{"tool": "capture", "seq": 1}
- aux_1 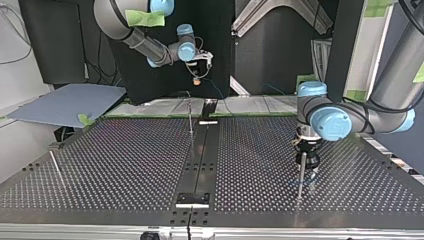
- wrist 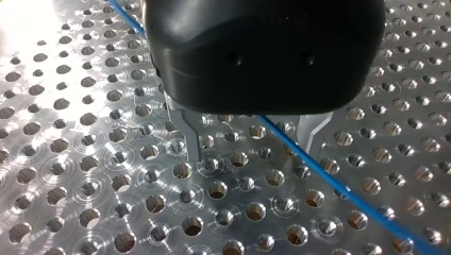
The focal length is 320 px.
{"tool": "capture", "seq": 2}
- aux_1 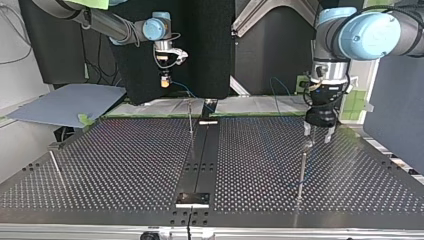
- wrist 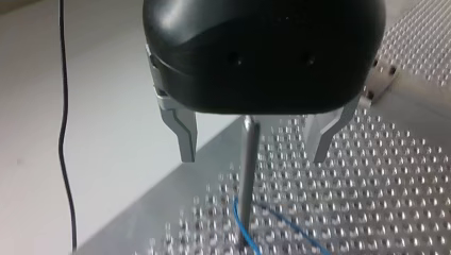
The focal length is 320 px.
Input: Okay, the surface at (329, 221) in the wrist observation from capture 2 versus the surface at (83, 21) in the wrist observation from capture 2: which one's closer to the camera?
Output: Of the surface at (329, 221) in the wrist observation from capture 2 and the surface at (83, 21) in the wrist observation from capture 2, the lower depth value goes to the surface at (329, 221) in the wrist observation from capture 2.
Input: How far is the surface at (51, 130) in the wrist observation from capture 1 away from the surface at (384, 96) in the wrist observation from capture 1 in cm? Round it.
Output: The 3D distance between the surface at (51, 130) in the wrist observation from capture 1 and the surface at (384, 96) in the wrist observation from capture 1 comes to 18 cm.
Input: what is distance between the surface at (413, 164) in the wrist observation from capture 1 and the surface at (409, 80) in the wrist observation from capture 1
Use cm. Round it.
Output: In the real scene, the surface at (413, 164) in the wrist observation from capture 1 and the surface at (409, 80) in the wrist observation from capture 1 are separated by 6 cm, point to point.
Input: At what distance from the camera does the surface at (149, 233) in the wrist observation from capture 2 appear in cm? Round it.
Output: The surface at (149, 233) in the wrist observation from capture 2 is at a depth of 32 cm.
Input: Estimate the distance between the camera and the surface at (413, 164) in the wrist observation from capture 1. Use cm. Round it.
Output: The surface at (413, 164) in the wrist observation from capture 1 has a depth from the camera of 16 cm.
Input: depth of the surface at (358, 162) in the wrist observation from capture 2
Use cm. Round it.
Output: The estimated depth of the surface at (358, 162) in the wrist observation from capture 2 from the camera is 39 cm.
